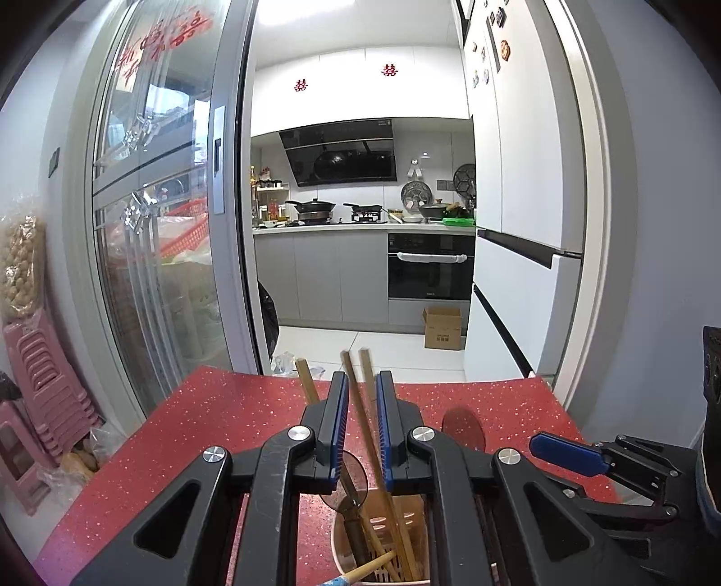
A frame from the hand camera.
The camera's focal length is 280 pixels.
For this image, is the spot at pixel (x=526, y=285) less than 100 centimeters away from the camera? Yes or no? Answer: yes
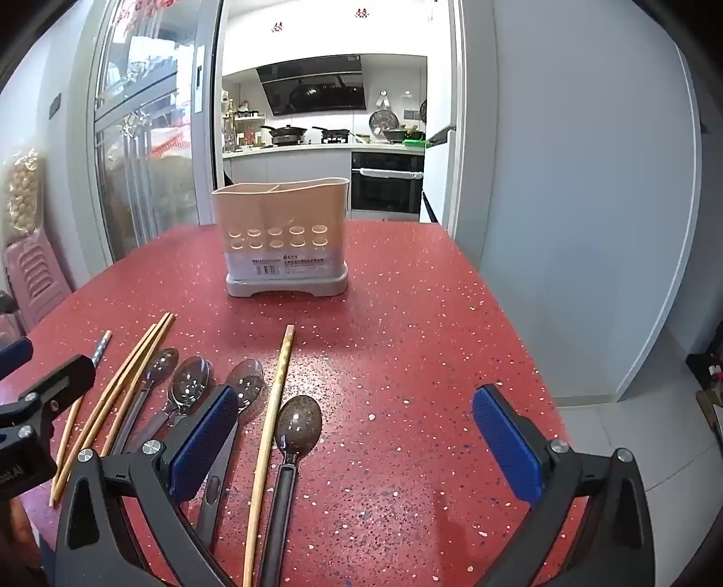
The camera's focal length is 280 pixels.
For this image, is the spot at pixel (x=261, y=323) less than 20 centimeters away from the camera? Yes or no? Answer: no
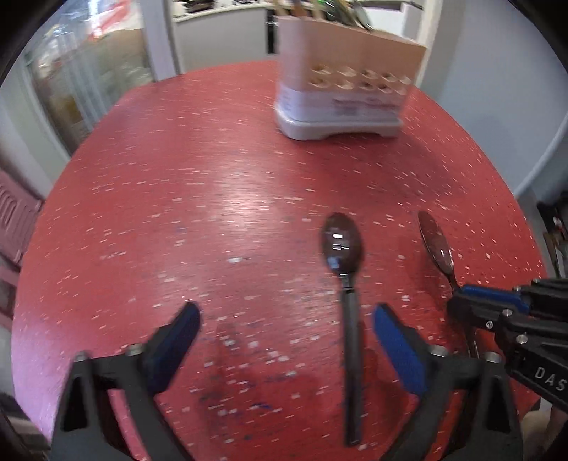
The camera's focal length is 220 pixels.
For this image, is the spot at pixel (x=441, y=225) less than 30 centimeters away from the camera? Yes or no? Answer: yes
